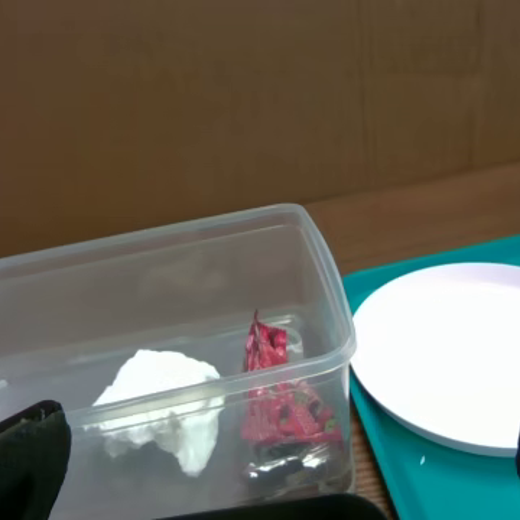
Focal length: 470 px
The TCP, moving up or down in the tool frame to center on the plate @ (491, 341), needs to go 12.8 cm down.
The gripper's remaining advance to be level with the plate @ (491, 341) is 20.7 cm.
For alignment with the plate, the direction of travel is right.
